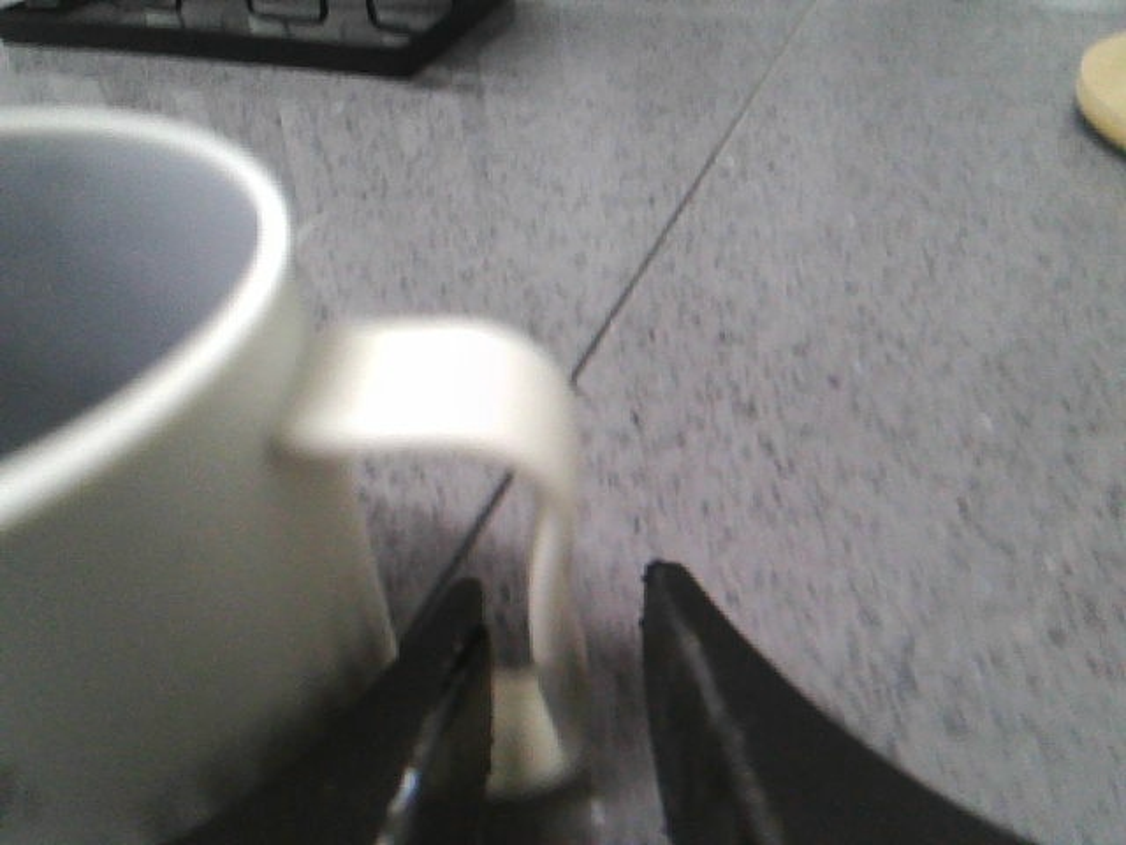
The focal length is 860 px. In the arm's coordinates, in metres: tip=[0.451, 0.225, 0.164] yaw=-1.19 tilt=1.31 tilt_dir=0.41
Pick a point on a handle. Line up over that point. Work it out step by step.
Handle: at (526, 458)
Spot straight below the gripper: (575, 638)
Gap right in the picture ≈ 0.002 m
Gap up in the picture ≈ -0.025 m (as if seen from straight overhead; perspective puts the point's pixel above the landing spot)
Picture right, in the arm's axes = (cos(yaw), sin(yaw)) = (cos(-1.19), sin(-1.19)) = (0.372, -0.928)
Picture up, in the arm's axes = (-sin(yaw), cos(yaw)) = (0.928, 0.372)
Move = gap right × picture right + gap up × picture up = 0.002 × (0.372, -0.928) + (-0.025) × (0.928, 0.372) = (-0.022, -0.011) m
New position = tip + move = (0.451, 0.225) + (-0.022, -0.011) = (0.429, 0.214) m
Distance to move = √((-0.022)² + (-0.011)²) = 0.025 m
Lined up before moving (within 0.02 m)? 0.025 ≥ 0.02, so no
